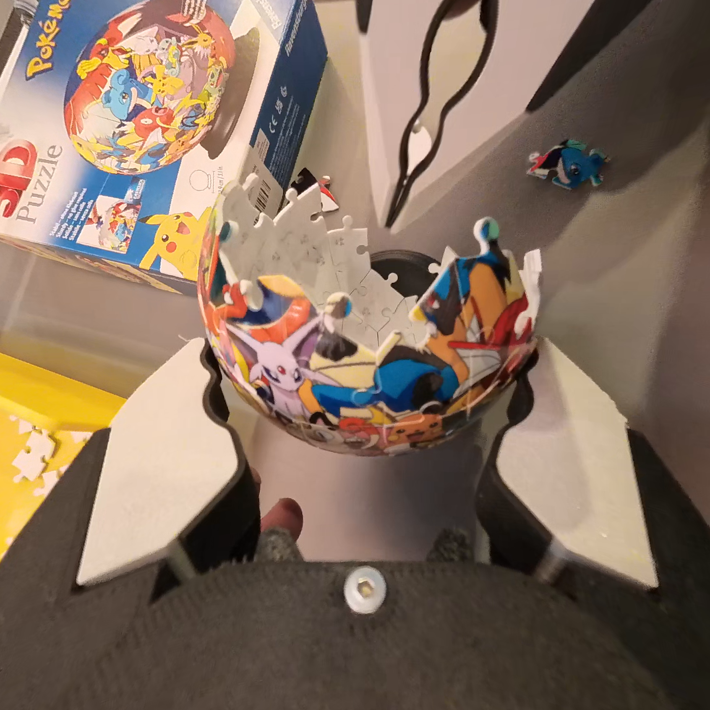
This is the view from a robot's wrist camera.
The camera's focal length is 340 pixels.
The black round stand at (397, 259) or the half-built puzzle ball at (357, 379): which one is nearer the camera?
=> half-built puzzle ball
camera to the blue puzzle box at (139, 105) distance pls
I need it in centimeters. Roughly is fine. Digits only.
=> 21
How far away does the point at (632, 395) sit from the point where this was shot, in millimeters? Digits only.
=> 168
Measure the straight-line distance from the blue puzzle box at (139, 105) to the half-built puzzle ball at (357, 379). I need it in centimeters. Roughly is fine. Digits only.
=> 24
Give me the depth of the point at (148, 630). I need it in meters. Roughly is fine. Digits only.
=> 0.05
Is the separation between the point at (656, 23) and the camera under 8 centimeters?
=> No.
